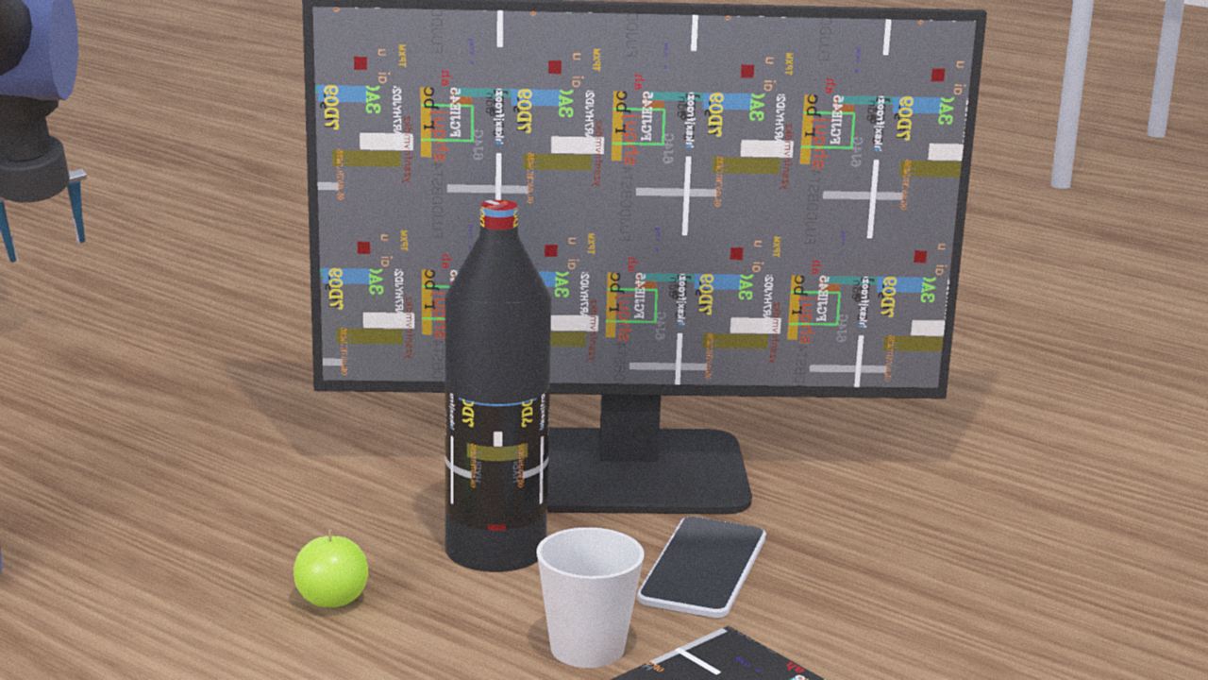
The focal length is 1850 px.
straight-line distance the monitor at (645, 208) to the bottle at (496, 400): 0.25 m.
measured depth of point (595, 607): 1.40 m.
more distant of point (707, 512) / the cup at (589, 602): Point (707, 512).
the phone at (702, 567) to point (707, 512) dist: 0.11 m.
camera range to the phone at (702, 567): 1.57 m.
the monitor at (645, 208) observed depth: 1.65 m.
